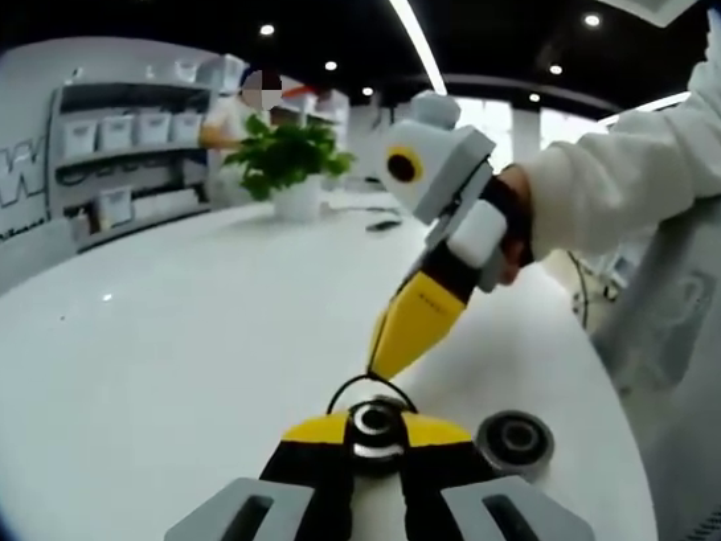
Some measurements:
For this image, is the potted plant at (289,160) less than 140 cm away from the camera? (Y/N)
Y

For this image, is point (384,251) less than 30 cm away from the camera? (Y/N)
N

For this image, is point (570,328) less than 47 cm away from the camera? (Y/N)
Y

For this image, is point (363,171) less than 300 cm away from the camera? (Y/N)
N

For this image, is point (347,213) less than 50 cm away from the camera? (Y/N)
N

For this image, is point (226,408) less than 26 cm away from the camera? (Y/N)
Y

